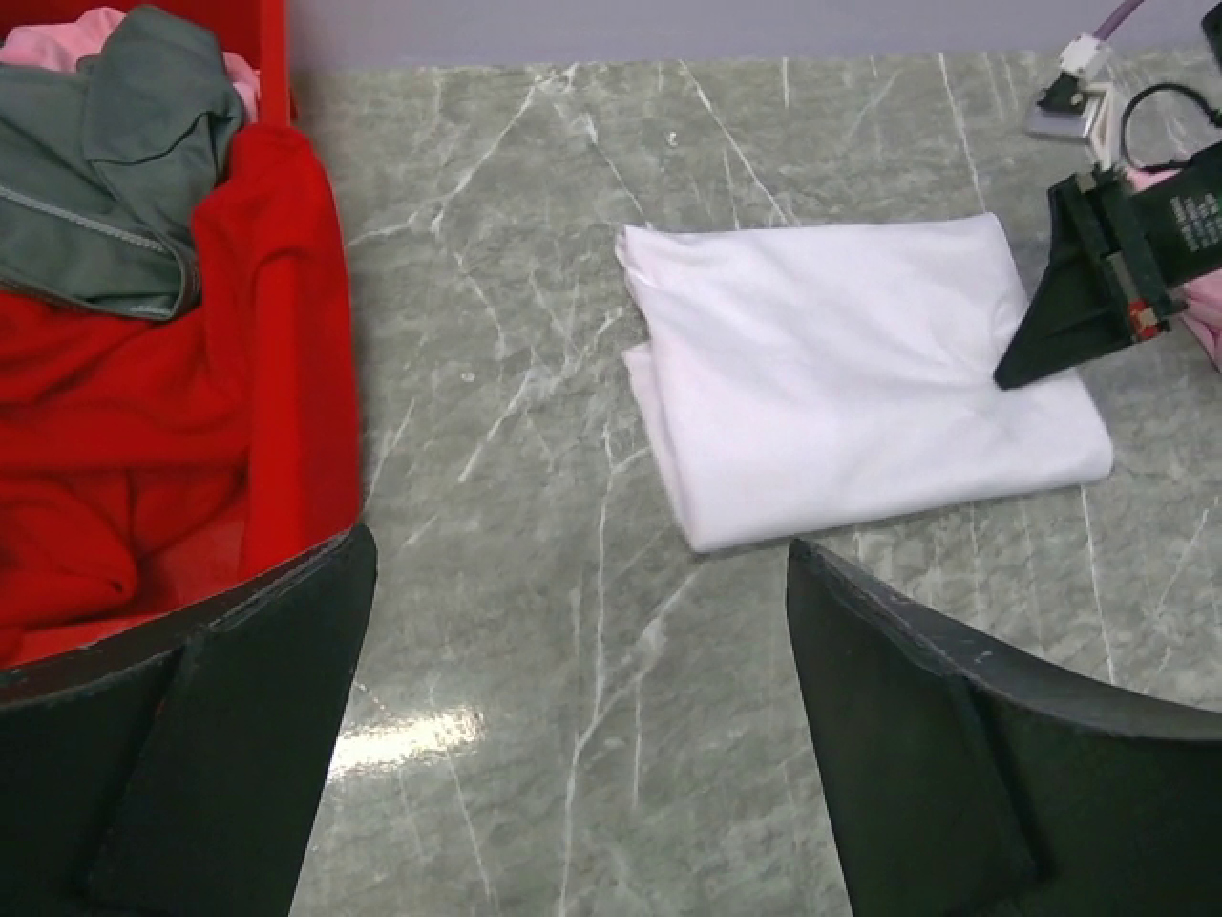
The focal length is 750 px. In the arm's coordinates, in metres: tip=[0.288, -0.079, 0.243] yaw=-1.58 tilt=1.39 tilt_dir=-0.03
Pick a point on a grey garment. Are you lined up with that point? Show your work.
Grey garment: pixel (117, 144)
Spot straight below the gripper: (525, 738)
Offset right in the image ≈ -0.227 m
Offset up in the image ≈ 0.261 m
Image right, in the arm's axes = (cos(yaw), sin(yaw)) = (cos(-1.58), sin(-1.58)) = (-0.009, -1.000)
Image up, in the arm's axes = (-sin(yaw), cos(yaw)) = (1.000, -0.009)
Move = offset right × image right + offset up × image up = -0.227 × (-0.009, -1.000) + 0.261 × (1.000, -0.009) = (0.263, 0.225) m
New position = tip + move = (0.288, -0.079) + (0.263, 0.225) = (0.551, 0.146) m
Length of the move = √(0.263² + 0.225²) = 0.346 m
Lined up (within 0.02 m)? 0.346 ≥ 0.02, so no
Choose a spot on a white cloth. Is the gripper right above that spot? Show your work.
White cloth: pixel (816, 392)
Spot straight below the gripper: (525, 738)
Offset right in the image ≈ 0.152 m
Offset up in the image ≈ 0.189 m
Image right, in the arm's axes = (cos(yaw), sin(yaw)) = (cos(-1.58), sin(-1.58)) = (-0.009, -1.000)
Image up, in the arm's axes = (-sin(yaw), cos(yaw)) = (1.000, -0.009)
Move = offset right × image right + offset up × image up = 0.152 × (-0.009, -1.000) + 0.189 × (1.000, -0.009) = (0.188, -0.154) m
New position = tip + move = (0.288, -0.079) + (0.188, -0.154) = (0.476, -0.233) m
Length of the move = √(0.188² + (-0.154)²) = 0.243 m
Lined up (within 0.02 m)? 0.243 ≥ 0.02, so no
